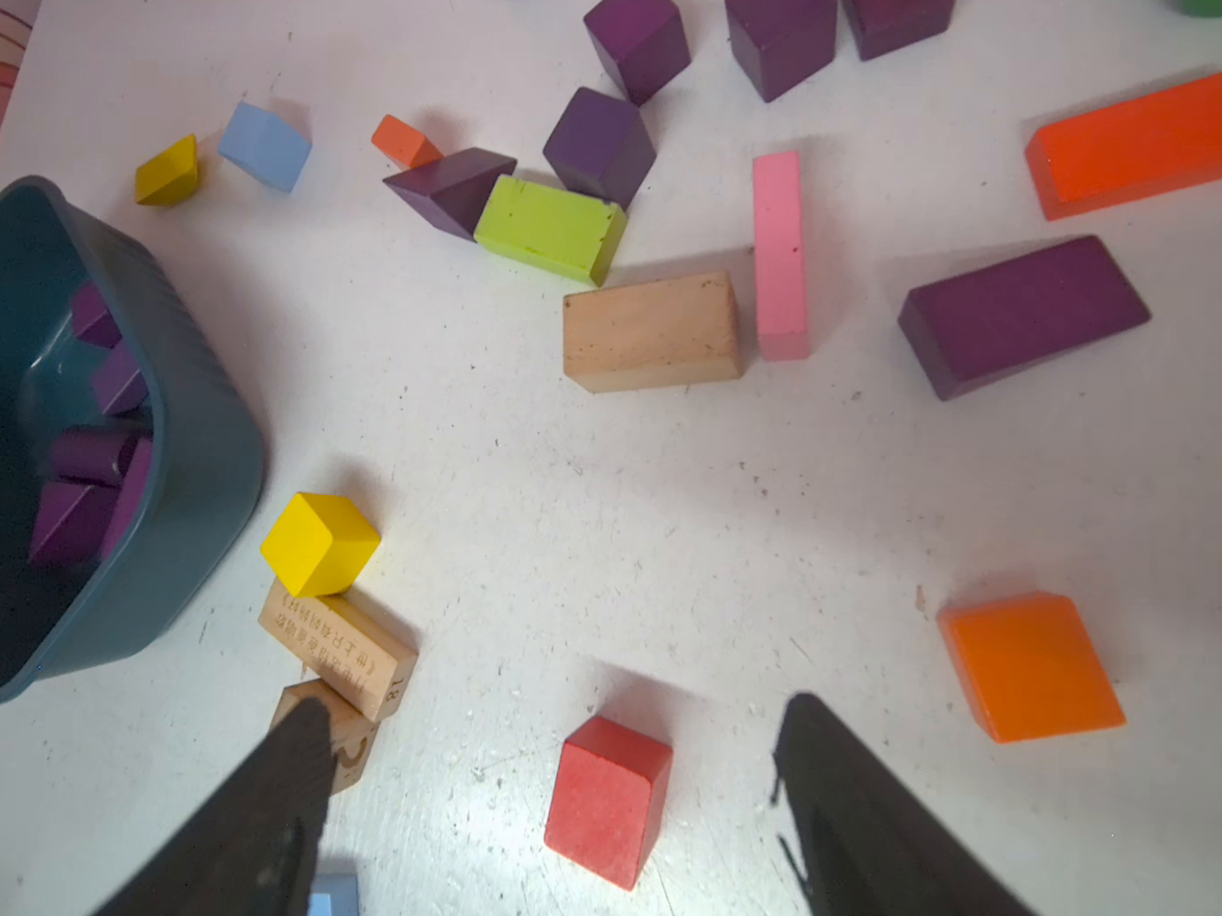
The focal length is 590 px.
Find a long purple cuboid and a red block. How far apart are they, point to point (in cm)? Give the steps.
Long purple cuboid: pixel (1019, 312), depth ≈ 17.5 cm
Red block: pixel (607, 799), depth ≈ 18.2 cm
Offset in the image plane ≈ 18.4 cm
Depth offset = 18.2 - 17.5 = 0.7 cm
Distance = sqrt(offset in the image plane^2 + depth offset^2) = sqrt(18.4^2 + 0.7^2) = 18.4 cm
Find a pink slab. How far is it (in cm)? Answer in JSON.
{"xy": [782, 256], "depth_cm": 19.5}
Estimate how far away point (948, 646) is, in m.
0.177
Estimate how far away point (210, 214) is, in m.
0.367
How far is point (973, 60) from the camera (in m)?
0.212
